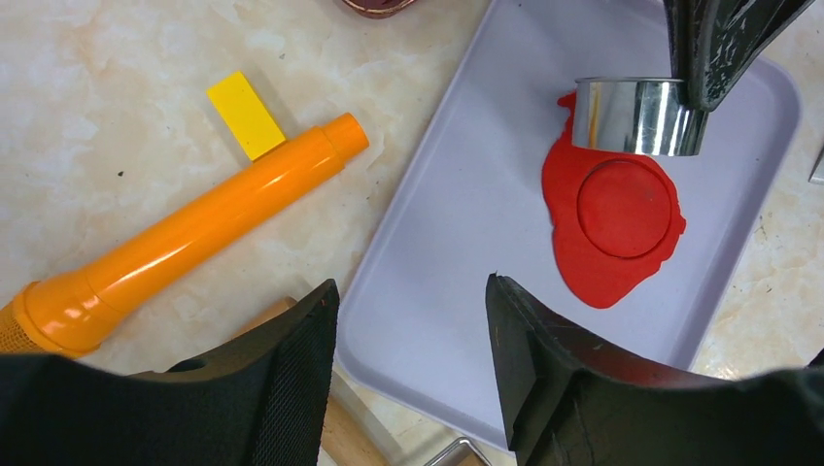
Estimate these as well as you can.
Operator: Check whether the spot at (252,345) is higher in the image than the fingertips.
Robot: No.
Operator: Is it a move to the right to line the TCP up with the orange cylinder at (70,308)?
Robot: No
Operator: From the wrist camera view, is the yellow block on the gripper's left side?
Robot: Yes
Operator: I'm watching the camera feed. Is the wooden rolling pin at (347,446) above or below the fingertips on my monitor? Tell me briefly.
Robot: In the picture, the wooden rolling pin at (347,446) is below the fingertips.
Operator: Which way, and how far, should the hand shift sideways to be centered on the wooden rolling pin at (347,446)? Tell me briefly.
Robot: About 4.2cm left.
